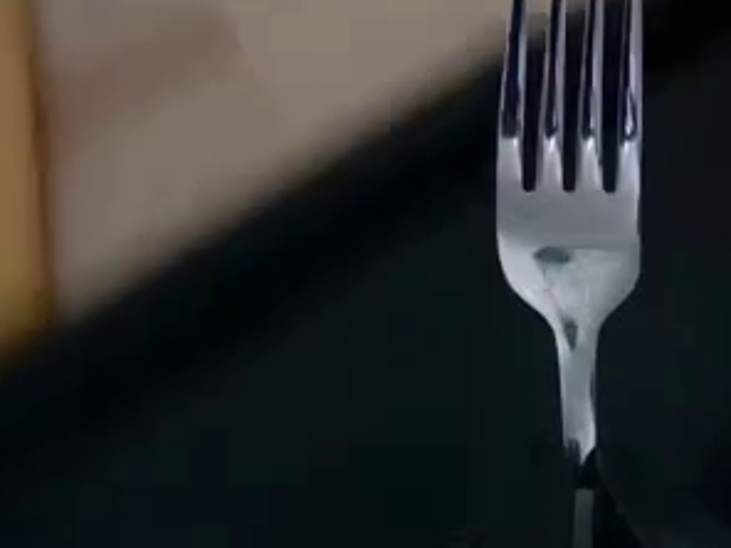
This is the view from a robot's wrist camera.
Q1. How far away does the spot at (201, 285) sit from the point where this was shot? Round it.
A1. 18 centimeters.

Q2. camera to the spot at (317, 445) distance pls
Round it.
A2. I'd say 18 centimeters.

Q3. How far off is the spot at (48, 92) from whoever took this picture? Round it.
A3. 19 centimeters, roughly.

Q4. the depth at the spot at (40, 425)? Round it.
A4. 18 centimeters, roughly.

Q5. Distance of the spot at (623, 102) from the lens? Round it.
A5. That's 13 centimeters.

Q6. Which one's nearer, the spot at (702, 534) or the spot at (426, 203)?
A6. The spot at (702, 534) is nearer.

